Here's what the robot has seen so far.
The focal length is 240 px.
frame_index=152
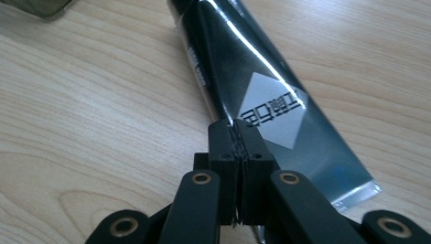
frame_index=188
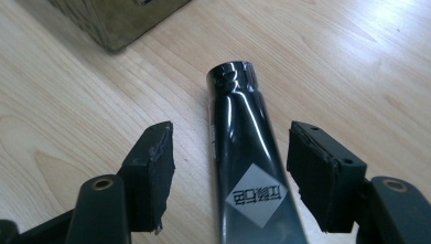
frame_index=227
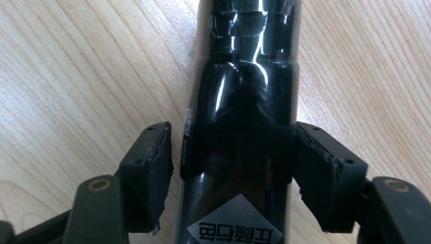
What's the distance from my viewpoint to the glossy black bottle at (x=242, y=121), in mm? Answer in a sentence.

The camera depth at the glossy black bottle at (x=242, y=121) is 71 mm.

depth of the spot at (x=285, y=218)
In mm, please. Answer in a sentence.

Relative to the camera, the spot at (x=285, y=218) sits at a depth of 82 mm.

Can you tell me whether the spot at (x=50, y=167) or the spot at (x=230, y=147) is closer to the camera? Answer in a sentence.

Depth-wise, of the spot at (x=50, y=167) and the spot at (x=230, y=147), the nearer is the spot at (x=230, y=147).

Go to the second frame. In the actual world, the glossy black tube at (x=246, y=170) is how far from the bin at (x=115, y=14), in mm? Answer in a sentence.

The distance from the glossy black tube at (x=246, y=170) to the bin at (x=115, y=14) is 145 mm.

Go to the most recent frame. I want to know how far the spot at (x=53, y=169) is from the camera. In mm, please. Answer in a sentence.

The estimated depth of the spot at (x=53, y=169) from the camera is 108 mm.

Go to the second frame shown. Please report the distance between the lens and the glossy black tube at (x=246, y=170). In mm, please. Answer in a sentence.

The distance between the lens and the glossy black tube at (x=246, y=170) is 150 mm.

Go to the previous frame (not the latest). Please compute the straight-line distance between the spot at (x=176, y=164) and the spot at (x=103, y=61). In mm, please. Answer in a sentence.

distance from the spot at (x=176, y=164) to the spot at (x=103, y=61) is roughly 110 mm

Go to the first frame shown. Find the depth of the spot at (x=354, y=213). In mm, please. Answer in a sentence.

The camera sees the spot at (x=354, y=213) at a depth of 113 mm.

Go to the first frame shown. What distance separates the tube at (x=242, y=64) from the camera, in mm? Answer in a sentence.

The tube at (x=242, y=64) is at a depth of 116 mm.

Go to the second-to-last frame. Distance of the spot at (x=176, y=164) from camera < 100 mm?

nope

